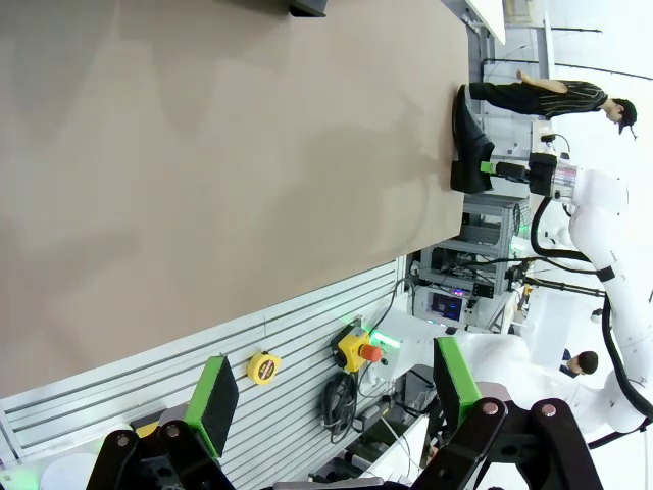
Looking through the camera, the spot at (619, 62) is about 2425 mm away.
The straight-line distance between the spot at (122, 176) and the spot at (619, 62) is 4086 mm.
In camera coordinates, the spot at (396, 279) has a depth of 1032 mm.
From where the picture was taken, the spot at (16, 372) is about 229 mm away.
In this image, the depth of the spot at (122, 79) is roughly 269 mm.
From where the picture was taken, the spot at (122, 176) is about 293 mm away.
